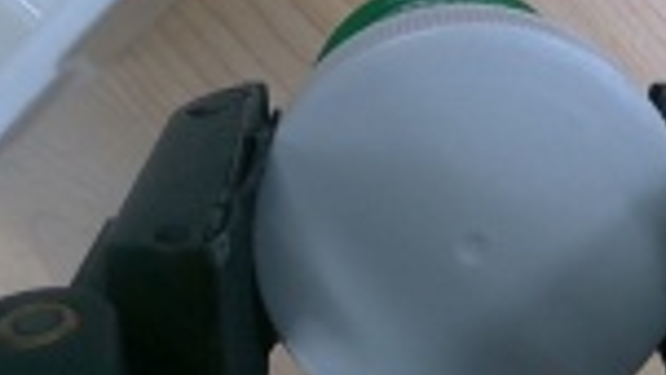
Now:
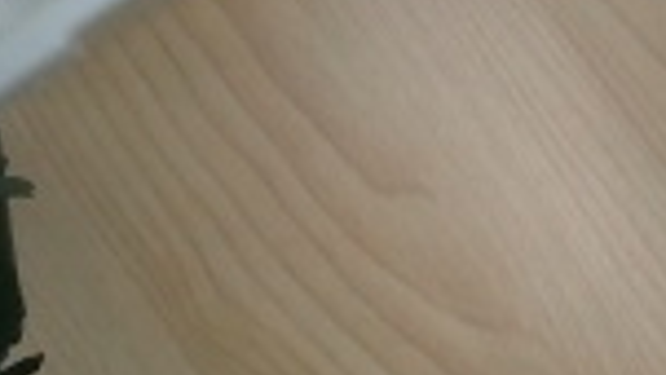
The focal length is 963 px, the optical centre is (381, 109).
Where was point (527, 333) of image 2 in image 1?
hidden
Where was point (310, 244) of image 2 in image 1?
hidden
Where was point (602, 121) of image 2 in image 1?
out of view
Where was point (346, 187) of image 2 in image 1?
hidden
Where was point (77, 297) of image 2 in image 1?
hidden
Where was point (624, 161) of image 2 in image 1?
out of view
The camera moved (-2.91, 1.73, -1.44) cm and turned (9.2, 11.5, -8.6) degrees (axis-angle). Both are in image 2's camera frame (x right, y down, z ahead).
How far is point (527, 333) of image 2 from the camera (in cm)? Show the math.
In image 1: hidden, so can't triangulate
Depth ≈ 29.0 cm
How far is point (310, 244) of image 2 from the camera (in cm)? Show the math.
In image 1: hidden, so can't triangulate
Depth ≈ 27.9 cm
